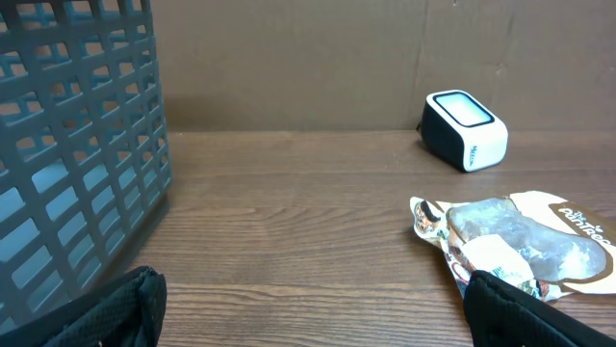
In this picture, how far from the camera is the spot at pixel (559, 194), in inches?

About 16.5 in.

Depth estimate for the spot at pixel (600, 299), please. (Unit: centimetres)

About 27.9 cm from the camera.

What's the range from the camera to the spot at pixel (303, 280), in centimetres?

Looks like 30.6 cm.

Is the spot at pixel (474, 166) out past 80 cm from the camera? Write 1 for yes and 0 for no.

0

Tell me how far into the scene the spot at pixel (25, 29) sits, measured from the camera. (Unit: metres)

0.191 m, roughly.

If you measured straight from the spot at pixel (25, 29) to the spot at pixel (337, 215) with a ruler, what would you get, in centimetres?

Straight line: 32.2 cm.

